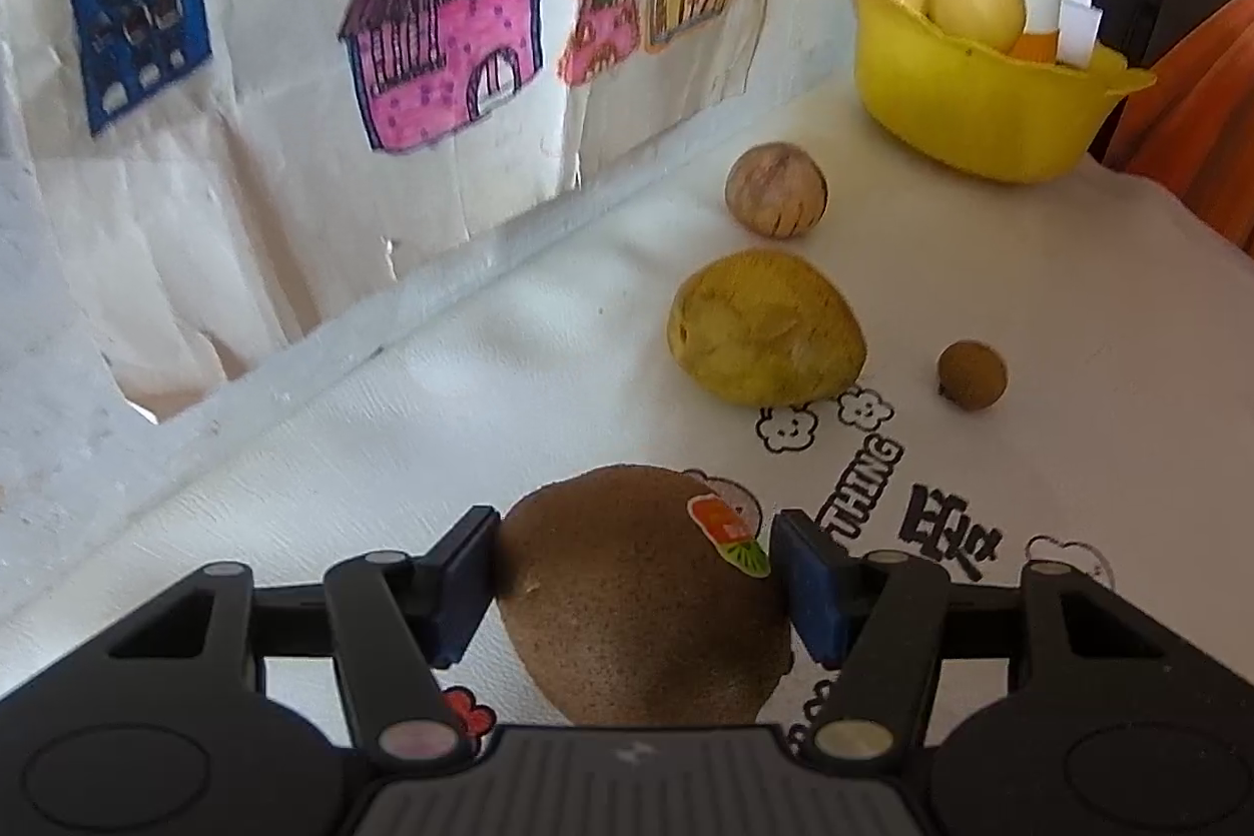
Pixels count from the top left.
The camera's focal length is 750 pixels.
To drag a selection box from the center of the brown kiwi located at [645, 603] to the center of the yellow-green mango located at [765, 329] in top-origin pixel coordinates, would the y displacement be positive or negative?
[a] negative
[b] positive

[a] negative

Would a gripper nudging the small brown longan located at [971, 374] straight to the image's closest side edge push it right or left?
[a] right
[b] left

[a] right

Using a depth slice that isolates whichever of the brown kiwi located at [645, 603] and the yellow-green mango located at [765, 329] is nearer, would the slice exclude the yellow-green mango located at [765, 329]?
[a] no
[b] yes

[b] yes

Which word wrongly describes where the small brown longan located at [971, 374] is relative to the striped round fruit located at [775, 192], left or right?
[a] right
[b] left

[b] left

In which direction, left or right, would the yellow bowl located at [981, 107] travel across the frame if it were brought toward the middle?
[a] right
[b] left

[b] left

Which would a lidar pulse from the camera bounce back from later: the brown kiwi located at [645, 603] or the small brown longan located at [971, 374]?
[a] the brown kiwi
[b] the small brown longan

[b] the small brown longan

